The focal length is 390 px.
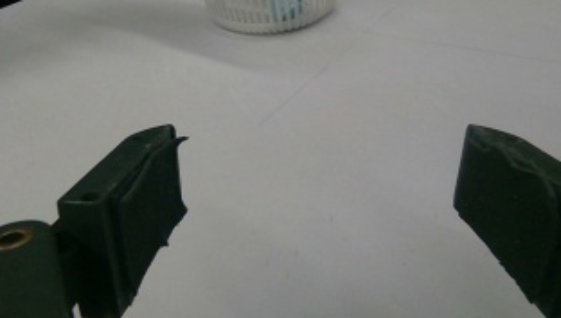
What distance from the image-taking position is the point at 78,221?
0.218 ft

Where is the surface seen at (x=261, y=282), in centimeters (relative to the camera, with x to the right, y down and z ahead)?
(-0.7, 5.0, 16.0)

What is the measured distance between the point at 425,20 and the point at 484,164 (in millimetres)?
258

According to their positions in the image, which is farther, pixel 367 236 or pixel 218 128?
pixel 218 128

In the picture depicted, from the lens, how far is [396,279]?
0.501ft

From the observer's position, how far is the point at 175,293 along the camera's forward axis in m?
0.163

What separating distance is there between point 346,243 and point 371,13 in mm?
238

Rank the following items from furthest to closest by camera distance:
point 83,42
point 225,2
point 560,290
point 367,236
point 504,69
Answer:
point 83,42 → point 225,2 → point 504,69 → point 367,236 → point 560,290

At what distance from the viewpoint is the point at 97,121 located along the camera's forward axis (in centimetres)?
27.1

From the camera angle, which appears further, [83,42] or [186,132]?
[83,42]

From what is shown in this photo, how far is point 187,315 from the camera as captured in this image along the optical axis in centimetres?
15.5

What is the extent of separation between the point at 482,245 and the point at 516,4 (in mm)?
243

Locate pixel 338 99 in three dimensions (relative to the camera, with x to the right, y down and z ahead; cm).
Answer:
(3.7, -3.8, 24.5)

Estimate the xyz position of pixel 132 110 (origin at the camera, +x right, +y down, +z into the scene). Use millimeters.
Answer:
(-104, -34, 274)

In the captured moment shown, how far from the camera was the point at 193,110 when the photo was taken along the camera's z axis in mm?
262

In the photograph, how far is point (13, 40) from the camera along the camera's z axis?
42.1 cm

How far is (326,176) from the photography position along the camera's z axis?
198 mm

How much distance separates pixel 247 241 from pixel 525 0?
0.302 m

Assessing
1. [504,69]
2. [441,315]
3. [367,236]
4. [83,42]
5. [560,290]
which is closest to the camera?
[560,290]

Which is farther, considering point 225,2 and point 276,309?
point 225,2

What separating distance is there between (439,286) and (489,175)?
77 mm

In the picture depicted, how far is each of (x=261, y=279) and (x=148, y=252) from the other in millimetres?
87

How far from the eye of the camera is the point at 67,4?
490 millimetres
